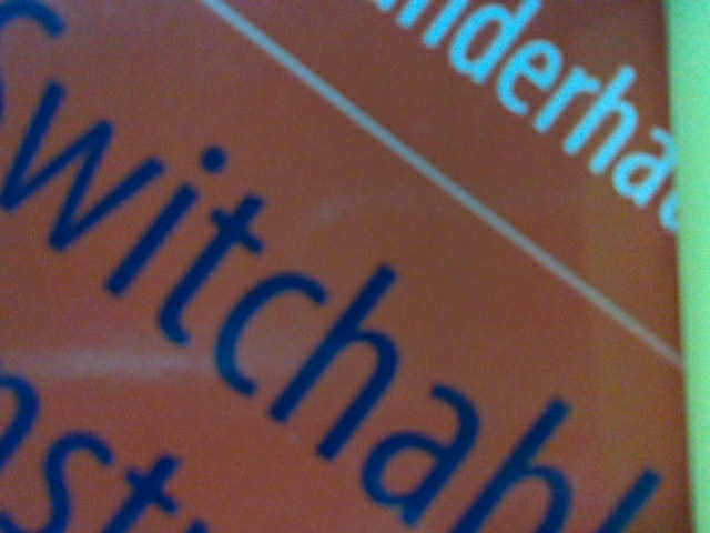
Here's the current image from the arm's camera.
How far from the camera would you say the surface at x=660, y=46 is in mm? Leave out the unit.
46

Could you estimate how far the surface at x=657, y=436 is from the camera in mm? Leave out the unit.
46

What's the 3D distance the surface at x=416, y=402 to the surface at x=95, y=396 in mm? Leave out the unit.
22

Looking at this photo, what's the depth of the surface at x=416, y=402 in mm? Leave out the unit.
46

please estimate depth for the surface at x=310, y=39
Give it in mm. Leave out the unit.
47

